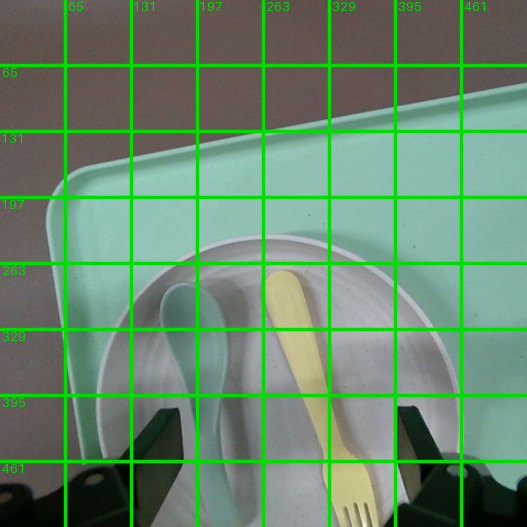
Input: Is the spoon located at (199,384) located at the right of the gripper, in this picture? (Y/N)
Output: N
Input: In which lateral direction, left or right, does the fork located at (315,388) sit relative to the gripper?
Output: Right
